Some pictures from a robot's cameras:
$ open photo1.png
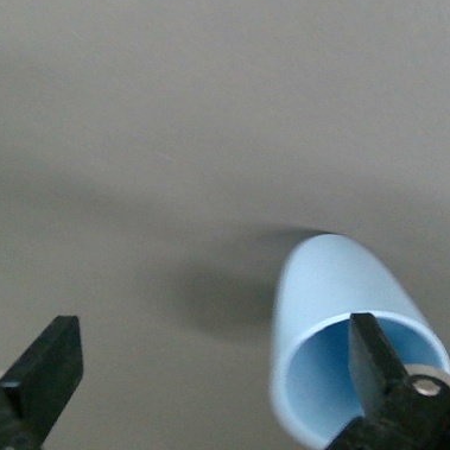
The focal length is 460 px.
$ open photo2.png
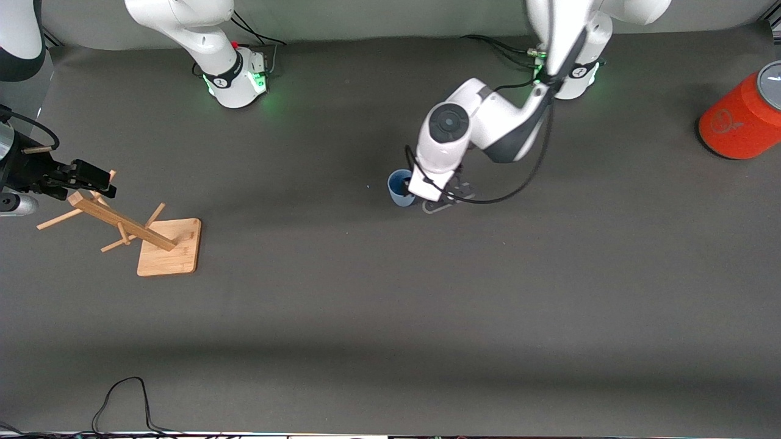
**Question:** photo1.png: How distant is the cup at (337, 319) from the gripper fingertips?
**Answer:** I estimate 0.058m.

